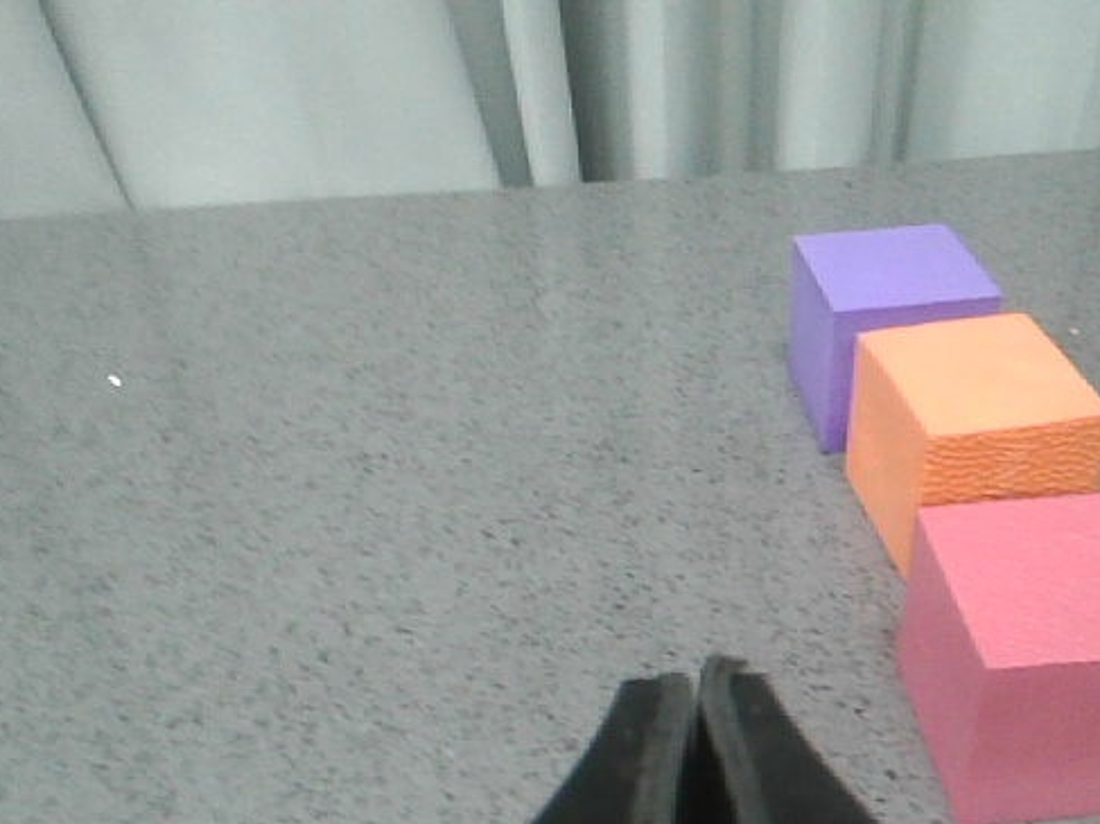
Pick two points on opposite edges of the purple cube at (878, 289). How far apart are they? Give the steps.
True span ≈ 8.0 cm
Opposite edges: (791, 368), (948, 228)
Span in the image = √((948 − 791)² + (368 − 228)²) = 210 px
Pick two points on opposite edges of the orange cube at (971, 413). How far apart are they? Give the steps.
True span ≈ 8.4 cm
Opposite edges: (847, 470), (1074, 368)
Span in the image = √((1074 − 847)² + (470 − 368)²) = 249 px
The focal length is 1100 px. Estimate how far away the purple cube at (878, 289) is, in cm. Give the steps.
Depth = focal length × true span / span in the image = 1100 × 8.0 / 210 = 41.9 cm
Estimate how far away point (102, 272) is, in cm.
54.7
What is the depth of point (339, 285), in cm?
53.3
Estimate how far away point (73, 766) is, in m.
0.307
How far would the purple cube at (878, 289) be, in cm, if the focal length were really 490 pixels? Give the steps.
Depth = focal length × true span / span in the image = 490 × 8.0 / 210 = 18.7 cm
